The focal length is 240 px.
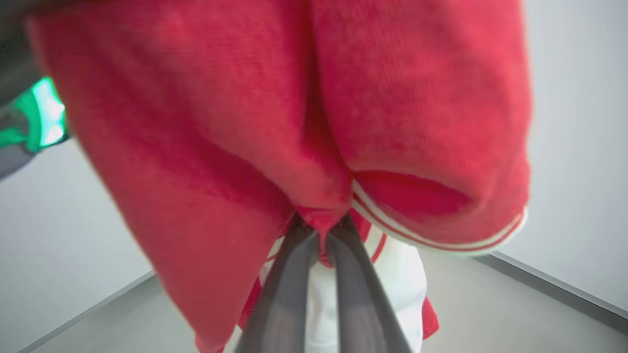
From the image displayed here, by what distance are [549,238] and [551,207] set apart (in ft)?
0.238

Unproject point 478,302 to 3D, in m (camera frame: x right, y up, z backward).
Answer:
(0.386, -0.301, -0.551)

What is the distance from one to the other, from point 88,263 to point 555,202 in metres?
0.961

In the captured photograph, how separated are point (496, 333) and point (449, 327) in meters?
0.095

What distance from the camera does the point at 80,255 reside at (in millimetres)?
474

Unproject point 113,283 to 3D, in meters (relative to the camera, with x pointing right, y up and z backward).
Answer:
(-0.461, -0.250, -0.534)

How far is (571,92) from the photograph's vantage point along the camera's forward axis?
1.240 feet

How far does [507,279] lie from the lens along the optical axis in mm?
574

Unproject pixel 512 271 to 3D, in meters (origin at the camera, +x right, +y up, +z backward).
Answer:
(0.475, -0.232, -0.558)

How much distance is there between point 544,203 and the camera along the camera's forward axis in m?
0.471

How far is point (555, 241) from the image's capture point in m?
0.479

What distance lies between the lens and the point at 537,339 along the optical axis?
0.477 meters

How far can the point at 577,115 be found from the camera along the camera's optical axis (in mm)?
384

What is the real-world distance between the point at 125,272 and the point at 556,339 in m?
0.953

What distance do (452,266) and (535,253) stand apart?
0.182m

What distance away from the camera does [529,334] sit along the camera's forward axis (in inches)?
19.14

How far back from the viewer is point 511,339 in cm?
48.5

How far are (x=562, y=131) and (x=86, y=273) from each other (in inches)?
38.09
